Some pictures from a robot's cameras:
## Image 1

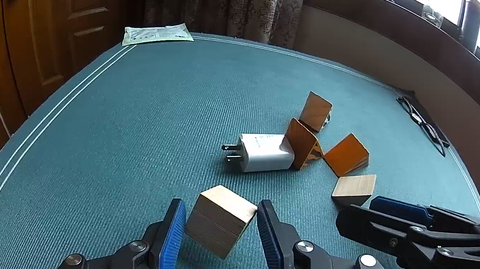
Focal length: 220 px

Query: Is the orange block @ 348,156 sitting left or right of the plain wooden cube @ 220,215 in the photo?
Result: Right.
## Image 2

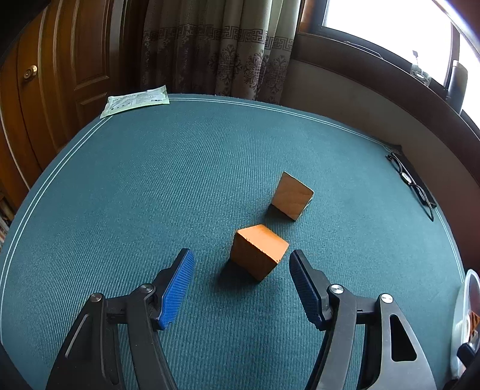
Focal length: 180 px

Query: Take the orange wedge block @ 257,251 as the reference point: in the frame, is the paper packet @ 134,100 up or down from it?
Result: Up.
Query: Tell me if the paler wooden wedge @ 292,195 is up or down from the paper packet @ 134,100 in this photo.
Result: Down.
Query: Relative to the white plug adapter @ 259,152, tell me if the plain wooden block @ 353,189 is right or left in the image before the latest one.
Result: Right.
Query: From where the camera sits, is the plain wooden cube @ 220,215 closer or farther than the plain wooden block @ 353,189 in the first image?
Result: Closer.
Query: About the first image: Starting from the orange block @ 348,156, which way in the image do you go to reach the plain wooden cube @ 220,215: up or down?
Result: Down.
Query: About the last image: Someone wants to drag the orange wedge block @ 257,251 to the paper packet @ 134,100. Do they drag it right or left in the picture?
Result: Left.
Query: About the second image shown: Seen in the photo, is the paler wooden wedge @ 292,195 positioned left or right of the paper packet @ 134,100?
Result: Right.
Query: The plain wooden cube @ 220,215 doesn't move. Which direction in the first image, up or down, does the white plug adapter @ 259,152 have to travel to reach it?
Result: Down.
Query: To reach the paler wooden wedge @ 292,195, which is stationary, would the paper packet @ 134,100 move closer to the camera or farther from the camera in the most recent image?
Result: Closer.
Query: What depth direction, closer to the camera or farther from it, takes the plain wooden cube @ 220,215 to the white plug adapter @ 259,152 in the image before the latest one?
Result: Farther.
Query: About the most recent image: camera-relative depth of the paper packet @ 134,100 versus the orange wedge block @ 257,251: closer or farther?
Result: Farther.
